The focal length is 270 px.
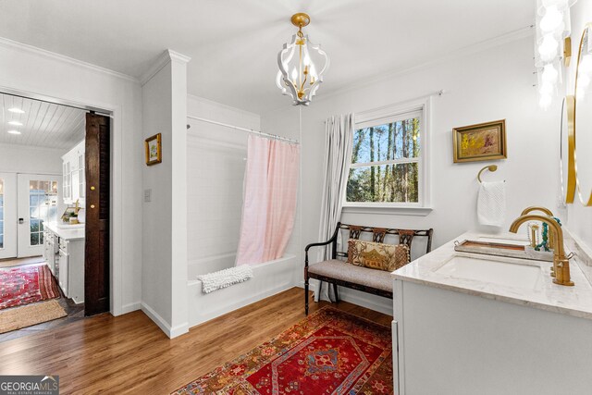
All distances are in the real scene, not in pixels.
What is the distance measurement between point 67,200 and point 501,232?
21.4 ft

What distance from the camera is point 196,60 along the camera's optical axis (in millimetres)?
2523

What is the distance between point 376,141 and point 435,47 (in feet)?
3.34

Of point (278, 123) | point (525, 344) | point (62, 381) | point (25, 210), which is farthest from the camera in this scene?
point (25, 210)

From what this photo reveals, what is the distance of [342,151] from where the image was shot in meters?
3.04

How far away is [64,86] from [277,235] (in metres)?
2.62

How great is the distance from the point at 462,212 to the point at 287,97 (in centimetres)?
240

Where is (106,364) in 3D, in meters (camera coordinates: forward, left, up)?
(1.90, 1.35, -1.20)

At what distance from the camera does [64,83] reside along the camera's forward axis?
2436mm

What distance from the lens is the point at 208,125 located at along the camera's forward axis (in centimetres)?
362

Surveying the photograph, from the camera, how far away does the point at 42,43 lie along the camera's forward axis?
7.18ft

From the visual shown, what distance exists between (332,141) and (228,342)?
7.61ft

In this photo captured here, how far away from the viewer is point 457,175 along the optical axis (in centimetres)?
237

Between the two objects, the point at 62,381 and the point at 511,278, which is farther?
the point at 62,381

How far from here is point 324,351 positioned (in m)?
2.07

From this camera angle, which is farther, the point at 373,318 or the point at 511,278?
the point at 373,318

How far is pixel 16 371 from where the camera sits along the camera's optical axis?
71.6 inches

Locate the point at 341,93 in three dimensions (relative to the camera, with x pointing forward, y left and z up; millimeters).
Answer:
(3172, -546, 1235)

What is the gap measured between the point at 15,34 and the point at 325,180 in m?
2.97

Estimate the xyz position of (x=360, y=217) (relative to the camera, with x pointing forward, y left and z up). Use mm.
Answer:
(3023, -731, -231)

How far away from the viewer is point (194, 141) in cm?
348

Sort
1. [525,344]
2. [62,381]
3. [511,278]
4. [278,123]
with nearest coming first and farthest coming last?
[525,344] < [511,278] < [62,381] < [278,123]

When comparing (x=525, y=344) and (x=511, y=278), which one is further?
(x=511, y=278)
